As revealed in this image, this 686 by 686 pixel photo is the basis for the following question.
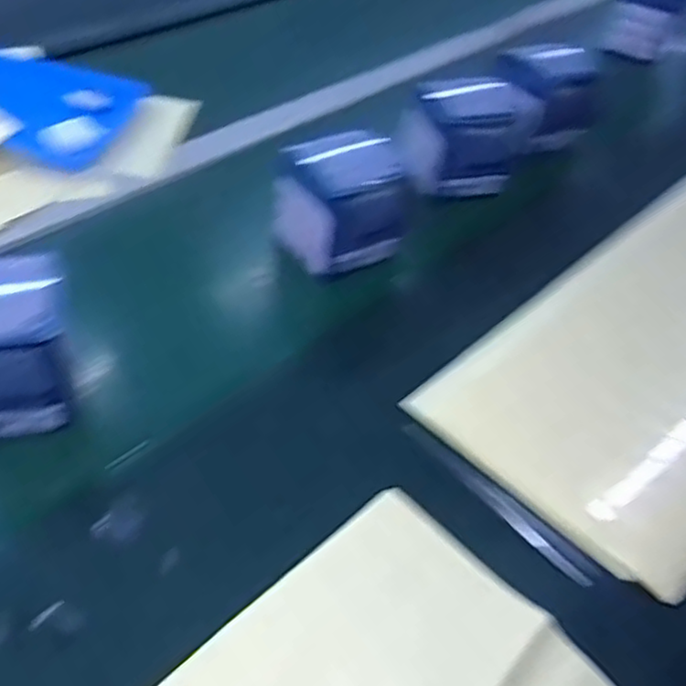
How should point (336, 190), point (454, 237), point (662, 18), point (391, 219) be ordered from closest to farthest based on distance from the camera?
point (336, 190) → point (391, 219) → point (454, 237) → point (662, 18)

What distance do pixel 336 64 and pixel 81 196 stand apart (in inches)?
42.94

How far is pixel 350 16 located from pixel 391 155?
3.473 ft

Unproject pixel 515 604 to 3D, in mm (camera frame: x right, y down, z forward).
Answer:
(92, 142, 411)

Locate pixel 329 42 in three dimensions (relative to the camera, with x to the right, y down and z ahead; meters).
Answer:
(-0.037, -0.708, 1.547)

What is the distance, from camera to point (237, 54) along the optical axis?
67.63 inches

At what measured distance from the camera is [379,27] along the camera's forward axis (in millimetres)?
1430

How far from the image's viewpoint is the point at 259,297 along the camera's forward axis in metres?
0.69

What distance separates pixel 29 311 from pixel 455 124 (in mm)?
438

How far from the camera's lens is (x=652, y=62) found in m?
1.01

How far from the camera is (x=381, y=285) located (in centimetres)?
65.8

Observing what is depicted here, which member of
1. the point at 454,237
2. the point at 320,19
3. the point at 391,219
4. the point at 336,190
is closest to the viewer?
the point at 336,190

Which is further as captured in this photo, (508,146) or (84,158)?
(508,146)

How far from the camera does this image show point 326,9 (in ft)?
4.94

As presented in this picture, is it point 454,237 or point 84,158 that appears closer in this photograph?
point 84,158

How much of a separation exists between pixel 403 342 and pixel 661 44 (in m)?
0.64

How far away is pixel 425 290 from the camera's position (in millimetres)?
690

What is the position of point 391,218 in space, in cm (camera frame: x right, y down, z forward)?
(3.9, -11.4, 60.4)

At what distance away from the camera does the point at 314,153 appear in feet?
1.81

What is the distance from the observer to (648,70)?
1.02 meters

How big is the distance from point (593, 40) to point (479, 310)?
0.58 meters

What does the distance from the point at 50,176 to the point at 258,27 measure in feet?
4.09
